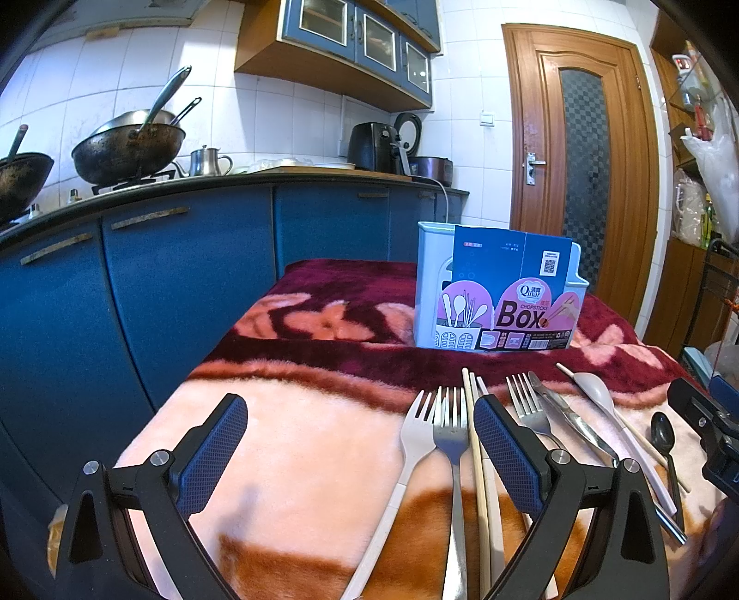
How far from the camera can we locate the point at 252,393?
0.199m

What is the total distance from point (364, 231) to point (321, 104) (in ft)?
2.757

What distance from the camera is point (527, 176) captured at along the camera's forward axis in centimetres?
117.9

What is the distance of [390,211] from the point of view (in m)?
0.953

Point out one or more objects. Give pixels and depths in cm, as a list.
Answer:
- steel fork [451,429]: 16.7 cm
- pale blue utensil box [427,286]: 25.2 cm
- white fork [414,443]: 16.0 cm

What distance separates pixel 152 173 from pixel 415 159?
124.1 cm

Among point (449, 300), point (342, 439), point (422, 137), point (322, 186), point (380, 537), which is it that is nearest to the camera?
point (380, 537)

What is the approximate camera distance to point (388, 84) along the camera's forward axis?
1.029 meters

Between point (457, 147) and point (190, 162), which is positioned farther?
point (457, 147)

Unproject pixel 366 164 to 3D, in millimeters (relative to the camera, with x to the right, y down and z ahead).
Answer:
(14, -667, 1127)

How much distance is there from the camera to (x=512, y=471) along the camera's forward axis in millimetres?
71

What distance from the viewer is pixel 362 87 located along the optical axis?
1072mm

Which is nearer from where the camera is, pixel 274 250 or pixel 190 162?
pixel 274 250

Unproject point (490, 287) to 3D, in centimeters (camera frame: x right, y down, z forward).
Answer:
(11.2, -2.5, 23.2)

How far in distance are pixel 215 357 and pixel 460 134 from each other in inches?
66.39

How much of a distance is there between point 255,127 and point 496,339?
1182 millimetres

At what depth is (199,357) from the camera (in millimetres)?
535

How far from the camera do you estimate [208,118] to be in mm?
754
